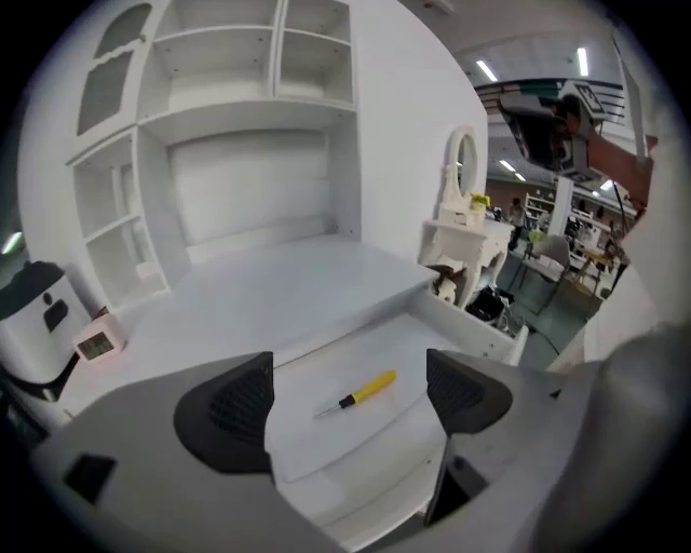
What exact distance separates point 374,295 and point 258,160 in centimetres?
71.8

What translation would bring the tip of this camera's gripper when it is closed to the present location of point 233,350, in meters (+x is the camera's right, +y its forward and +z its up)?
(-0.187, 0.100, -0.065)

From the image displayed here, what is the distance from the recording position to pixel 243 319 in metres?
0.272

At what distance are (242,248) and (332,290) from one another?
53.1 centimetres

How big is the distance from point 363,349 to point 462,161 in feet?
6.129

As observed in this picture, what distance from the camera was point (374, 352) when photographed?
0.323 meters

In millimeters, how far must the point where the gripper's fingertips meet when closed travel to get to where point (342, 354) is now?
239

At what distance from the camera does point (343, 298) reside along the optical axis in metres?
0.325

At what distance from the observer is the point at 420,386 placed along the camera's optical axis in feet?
0.819

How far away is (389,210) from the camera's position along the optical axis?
3.115 ft

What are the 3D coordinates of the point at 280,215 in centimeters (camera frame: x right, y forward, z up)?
(-31.6, 69.6, 27.5)

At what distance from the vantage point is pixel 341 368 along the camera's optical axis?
0.290 meters

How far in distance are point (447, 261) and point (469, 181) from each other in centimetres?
89.4

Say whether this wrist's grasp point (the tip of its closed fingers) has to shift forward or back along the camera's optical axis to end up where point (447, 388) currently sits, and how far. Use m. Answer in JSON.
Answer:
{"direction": "back", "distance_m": 0.049}

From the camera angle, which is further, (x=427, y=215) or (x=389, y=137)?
(x=427, y=215)

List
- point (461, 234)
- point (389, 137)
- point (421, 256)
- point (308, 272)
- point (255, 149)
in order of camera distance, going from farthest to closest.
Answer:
point (421, 256) > point (461, 234) > point (389, 137) > point (255, 149) > point (308, 272)

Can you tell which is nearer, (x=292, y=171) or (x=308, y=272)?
(x=308, y=272)

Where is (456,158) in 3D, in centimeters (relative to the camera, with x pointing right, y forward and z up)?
(80.9, 93.8, 88.0)

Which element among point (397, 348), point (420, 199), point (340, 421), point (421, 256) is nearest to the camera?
point (340, 421)

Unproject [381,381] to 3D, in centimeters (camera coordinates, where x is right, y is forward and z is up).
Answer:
(5.8, 25.2, -18.7)

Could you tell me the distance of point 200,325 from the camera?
246 mm

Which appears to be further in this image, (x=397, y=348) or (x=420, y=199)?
(x=420, y=199)

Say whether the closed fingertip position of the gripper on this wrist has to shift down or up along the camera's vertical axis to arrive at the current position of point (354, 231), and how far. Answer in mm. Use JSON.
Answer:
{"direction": "up", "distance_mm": 239}

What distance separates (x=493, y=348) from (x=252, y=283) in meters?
0.587

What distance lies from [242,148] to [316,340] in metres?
0.777

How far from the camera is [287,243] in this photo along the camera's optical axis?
697 millimetres

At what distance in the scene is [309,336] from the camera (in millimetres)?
249
